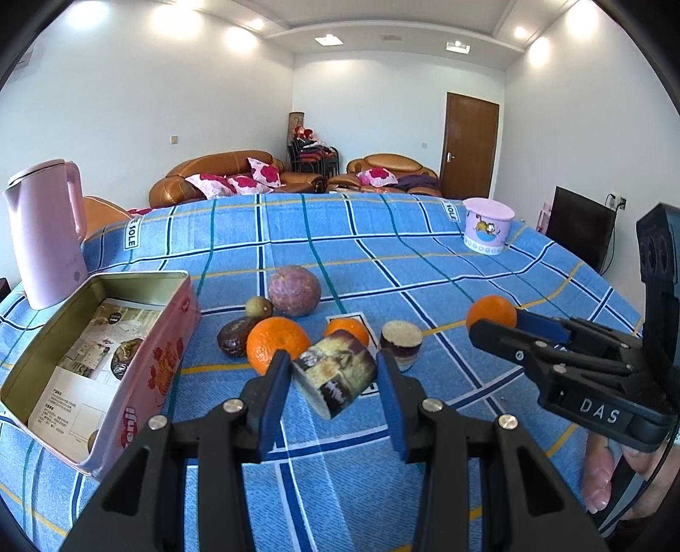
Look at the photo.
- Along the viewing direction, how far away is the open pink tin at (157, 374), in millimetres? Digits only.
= 147
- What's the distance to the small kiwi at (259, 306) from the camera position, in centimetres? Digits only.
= 22.7
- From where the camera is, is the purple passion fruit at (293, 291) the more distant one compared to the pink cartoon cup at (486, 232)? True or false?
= false
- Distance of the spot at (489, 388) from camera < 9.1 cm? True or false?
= false
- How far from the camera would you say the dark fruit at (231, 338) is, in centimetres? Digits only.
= 19.0
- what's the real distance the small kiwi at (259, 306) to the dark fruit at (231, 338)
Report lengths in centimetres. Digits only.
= 4.6
